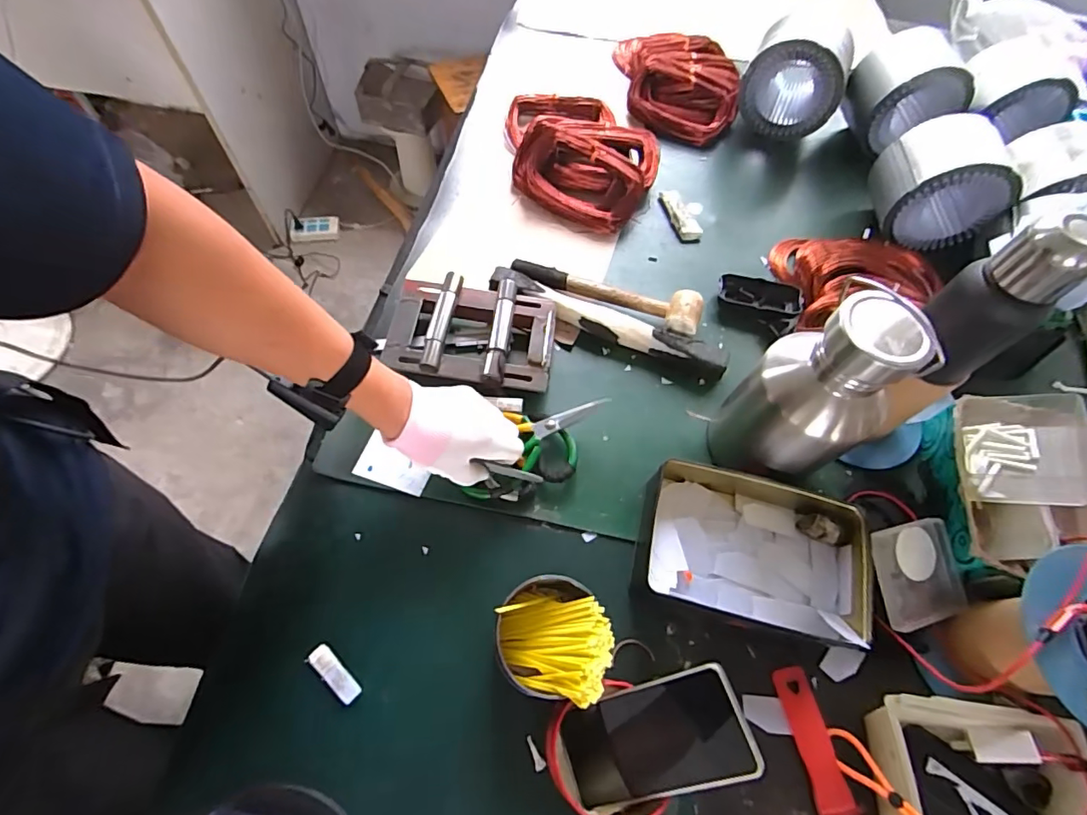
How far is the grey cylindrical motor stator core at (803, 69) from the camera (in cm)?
84.4
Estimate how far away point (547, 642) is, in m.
0.431
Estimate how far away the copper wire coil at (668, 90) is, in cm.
93.1
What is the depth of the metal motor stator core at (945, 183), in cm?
75.4
